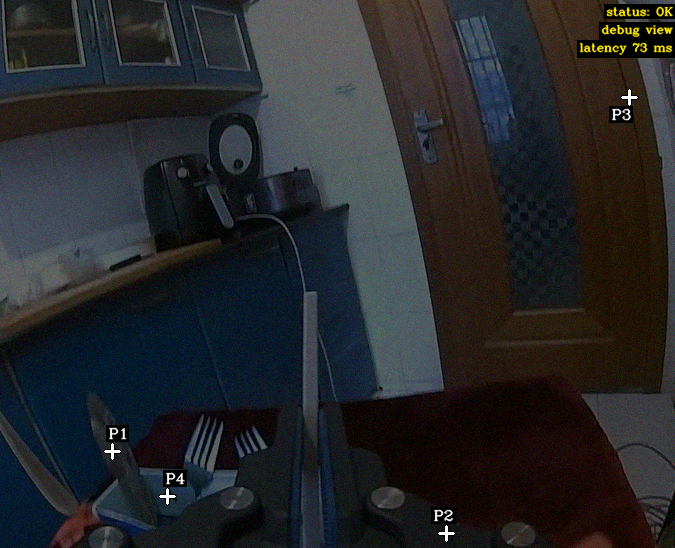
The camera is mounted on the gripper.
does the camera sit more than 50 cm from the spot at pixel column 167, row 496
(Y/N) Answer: N
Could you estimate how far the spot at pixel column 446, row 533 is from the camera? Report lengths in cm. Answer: About 6.5 cm.
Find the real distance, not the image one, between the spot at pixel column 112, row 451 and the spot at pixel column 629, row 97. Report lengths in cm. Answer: Approximately 146.5 cm.
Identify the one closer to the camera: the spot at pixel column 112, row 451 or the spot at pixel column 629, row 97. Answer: The spot at pixel column 112, row 451 is closer.
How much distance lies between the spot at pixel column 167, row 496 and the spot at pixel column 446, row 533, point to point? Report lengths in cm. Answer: Somewhere around 29.2 cm.
